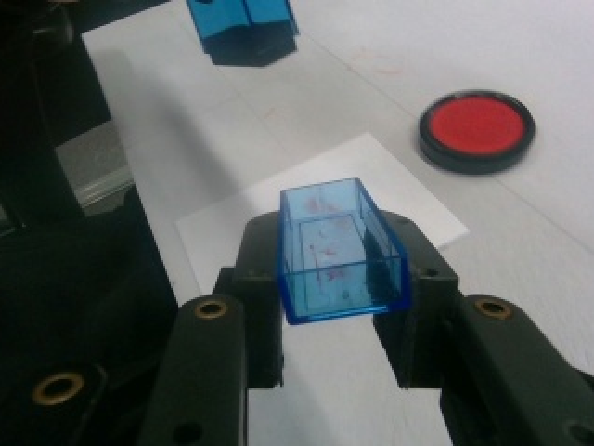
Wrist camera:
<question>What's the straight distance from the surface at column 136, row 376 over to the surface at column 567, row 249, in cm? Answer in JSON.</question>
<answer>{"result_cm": 22.0}</answer>
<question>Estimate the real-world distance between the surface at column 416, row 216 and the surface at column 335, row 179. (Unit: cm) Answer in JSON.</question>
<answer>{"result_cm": 5.9}</answer>
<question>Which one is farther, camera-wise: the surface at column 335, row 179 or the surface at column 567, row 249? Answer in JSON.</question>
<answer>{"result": "surface at column 335, row 179"}</answer>
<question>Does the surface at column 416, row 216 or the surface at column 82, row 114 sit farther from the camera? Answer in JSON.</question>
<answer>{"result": "surface at column 82, row 114"}</answer>
